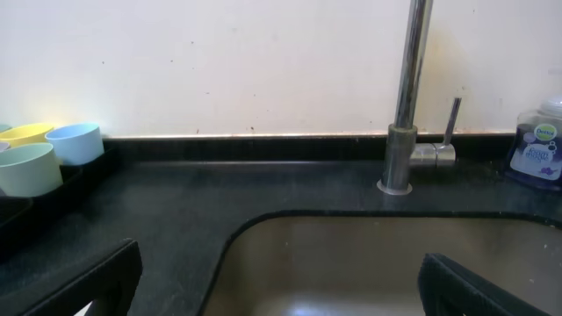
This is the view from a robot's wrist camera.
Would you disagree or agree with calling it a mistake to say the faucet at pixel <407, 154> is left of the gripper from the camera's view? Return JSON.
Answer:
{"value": "agree"}
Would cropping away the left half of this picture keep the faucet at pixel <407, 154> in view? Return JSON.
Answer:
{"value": "yes"}
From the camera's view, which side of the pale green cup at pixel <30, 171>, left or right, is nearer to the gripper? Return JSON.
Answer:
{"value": "right"}
